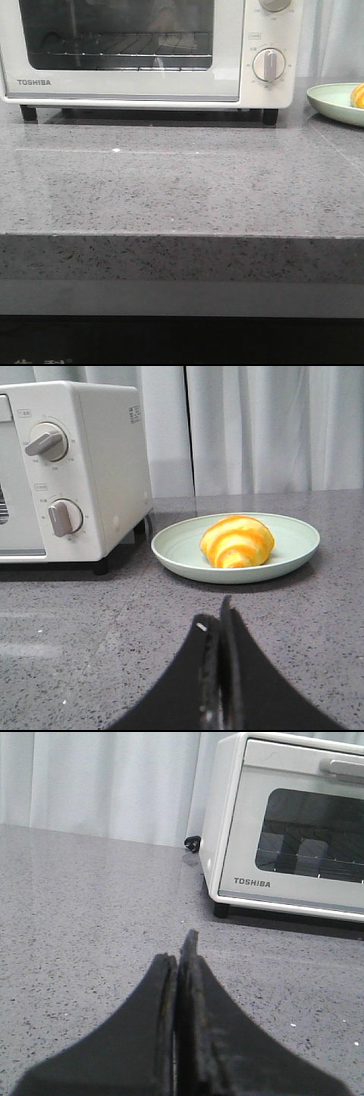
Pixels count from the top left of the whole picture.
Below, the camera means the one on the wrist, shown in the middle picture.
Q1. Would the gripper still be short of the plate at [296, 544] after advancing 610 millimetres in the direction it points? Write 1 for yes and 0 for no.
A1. 0

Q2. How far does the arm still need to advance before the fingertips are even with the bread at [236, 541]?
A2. roughly 266 millimetres

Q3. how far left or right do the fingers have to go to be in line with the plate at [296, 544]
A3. right by 99 millimetres

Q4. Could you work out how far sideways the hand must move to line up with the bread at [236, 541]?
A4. right by 22 millimetres

